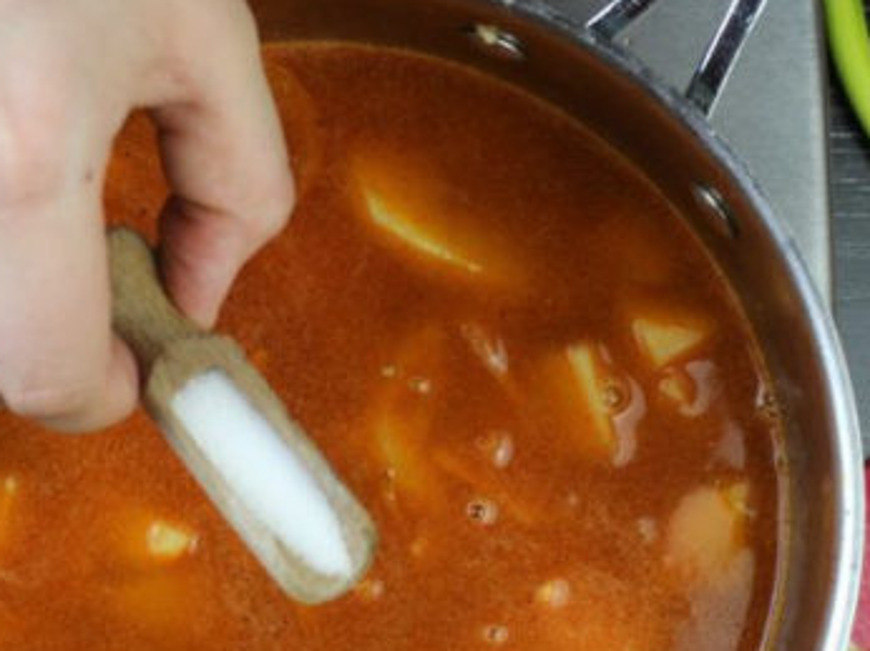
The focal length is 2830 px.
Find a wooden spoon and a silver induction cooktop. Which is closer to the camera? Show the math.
Wooden spoon: at (240, 438), depth ≈ 59.2 cm
Silver induction cooktop: at (793, 189), depth ≈ 72.1 cm
Compare the depths: 59.2 < 72.1
Closer to the camera: wooden spoon
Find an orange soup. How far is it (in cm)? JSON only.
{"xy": [468, 601], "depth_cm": 67.9}
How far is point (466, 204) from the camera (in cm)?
68.8
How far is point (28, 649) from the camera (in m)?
0.678
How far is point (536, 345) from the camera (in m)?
0.685
